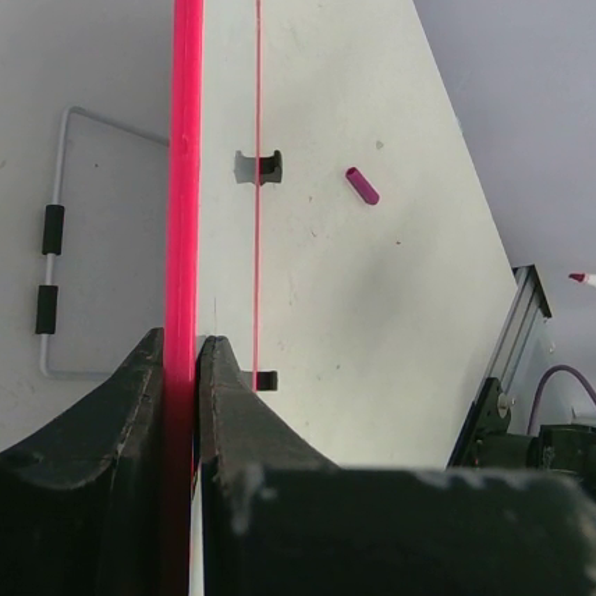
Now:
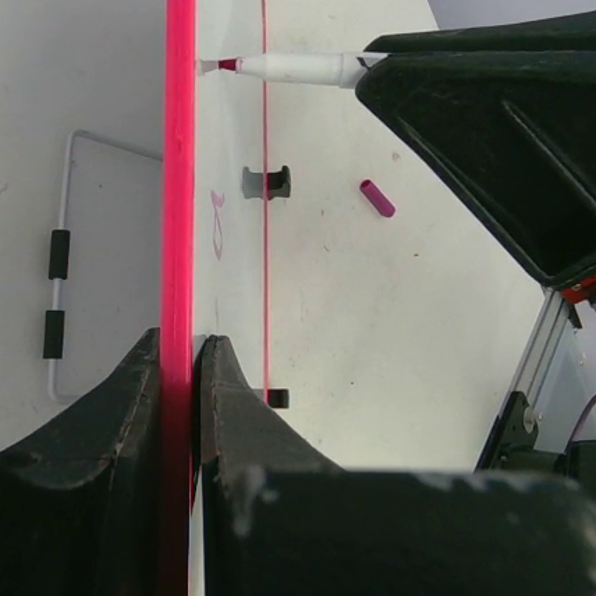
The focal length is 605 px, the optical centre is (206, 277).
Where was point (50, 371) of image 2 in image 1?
[43, 346]
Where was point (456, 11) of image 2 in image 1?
[437, 4]
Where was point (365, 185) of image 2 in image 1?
[351, 173]
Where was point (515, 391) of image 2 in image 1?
[490, 378]
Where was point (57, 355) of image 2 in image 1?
[50, 330]
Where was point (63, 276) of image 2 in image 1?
[56, 251]
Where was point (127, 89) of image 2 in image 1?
[122, 70]
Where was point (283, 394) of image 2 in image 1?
[272, 377]
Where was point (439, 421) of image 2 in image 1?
[418, 405]
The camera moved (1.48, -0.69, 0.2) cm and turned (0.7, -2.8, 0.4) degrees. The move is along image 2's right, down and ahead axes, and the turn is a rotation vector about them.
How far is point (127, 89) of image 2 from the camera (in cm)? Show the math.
In image 1: (122, 70)
Lens distortion: small
With the camera's turn undone = (122, 70) rotated by (-0.7, 2.8, -0.4) degrees = (151, 80)
Shift in x = 151 - 127 = 24 px
Pixels from centre = 151 - 206 = -55 px
Depth = (focal length * move right - pixels from centre * move ahead) / shift = (605 * 1.48 - (-55) * 0.2) / 24 = (895.4 - (-11)) / 24 = 906.4 / 24 = 37.8 cm
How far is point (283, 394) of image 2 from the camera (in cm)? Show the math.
In image 1: (272, 377)
Lens distortion: small
With the camera's turn undone = (272, 377) rotated by (-0.7, 2.8, -0.4) degrees = (303, 385)
Shift in x = 303 - 283 = 20 px
Pixels from centre = 303 - 206 = 97 px
Depth = (focal length * move right - pixels from centre * move ahead) / shift = (605 * 1.48 - 97 * 0.2) / 20 = (895.4 - 19.4) / 20 = 876 / 20 = 43.8 cm
